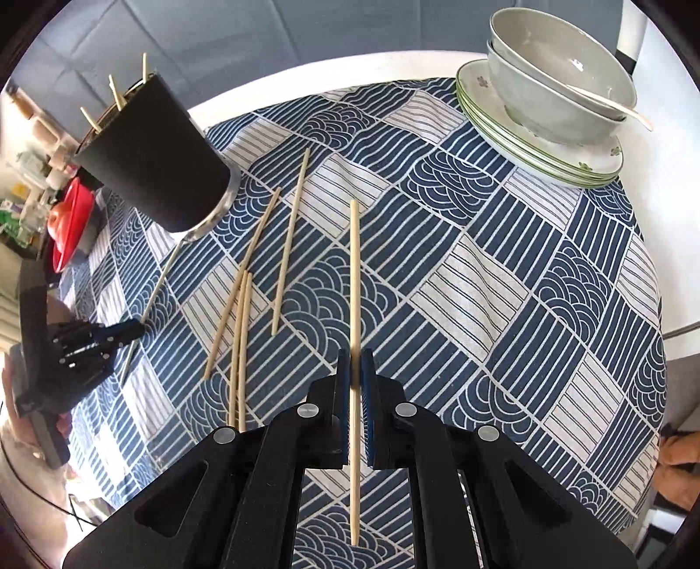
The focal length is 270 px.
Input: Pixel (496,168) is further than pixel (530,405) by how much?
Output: The gap is 6 centimeters.
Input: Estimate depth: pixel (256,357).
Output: Roughly 20 centimeters.
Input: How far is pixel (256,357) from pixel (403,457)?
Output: Somewhere around 17 centimeters.
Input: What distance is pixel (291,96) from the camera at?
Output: It's roughly 31 centimeters from the lens.
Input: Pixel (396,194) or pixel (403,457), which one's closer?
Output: Should be pixel (403,457).
